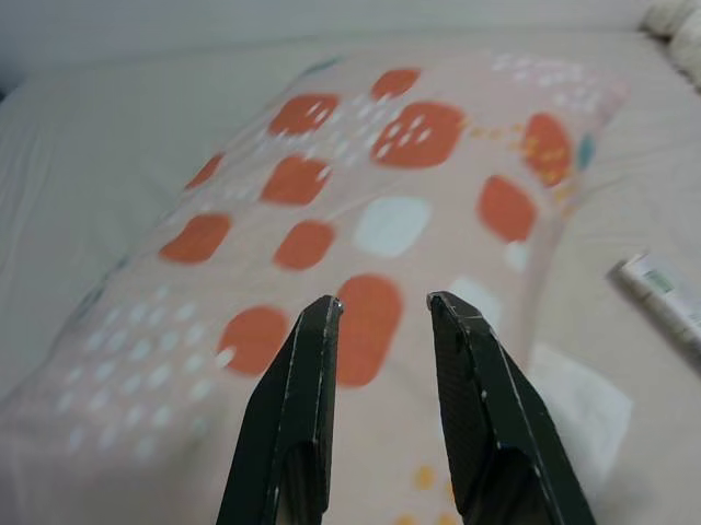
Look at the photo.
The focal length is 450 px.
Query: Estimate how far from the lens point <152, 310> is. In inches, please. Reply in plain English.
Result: Looking through the camera, point <152, 310> is about 12.7 in away.
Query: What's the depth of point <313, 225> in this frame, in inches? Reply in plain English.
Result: Point <313, 225> is at a depth of 13.3 in.
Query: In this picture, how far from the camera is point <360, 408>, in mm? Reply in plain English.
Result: Point <360, 408> has a depth from the camera of 266 mm.
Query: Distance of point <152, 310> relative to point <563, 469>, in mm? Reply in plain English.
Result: The distance of point <563, 469> from point <152, 310> is about 314 mm.
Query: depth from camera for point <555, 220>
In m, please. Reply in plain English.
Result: Point <555, 220> appears at a camera distance of 0.379 m.
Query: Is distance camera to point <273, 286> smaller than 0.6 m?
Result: yes
